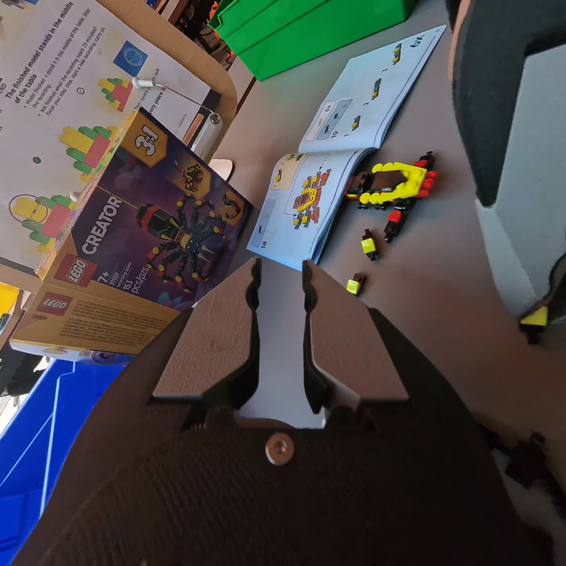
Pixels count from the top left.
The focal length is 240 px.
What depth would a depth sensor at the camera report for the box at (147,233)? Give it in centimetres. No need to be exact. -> 21 centimetres
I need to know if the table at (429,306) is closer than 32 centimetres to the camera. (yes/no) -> yes
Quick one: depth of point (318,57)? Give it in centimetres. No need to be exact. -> 33 centimetres
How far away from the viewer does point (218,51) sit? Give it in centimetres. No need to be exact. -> 304 centimetres
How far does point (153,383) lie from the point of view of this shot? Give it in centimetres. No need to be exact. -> 7 centimetres
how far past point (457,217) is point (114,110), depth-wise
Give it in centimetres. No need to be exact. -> 11 centimetres
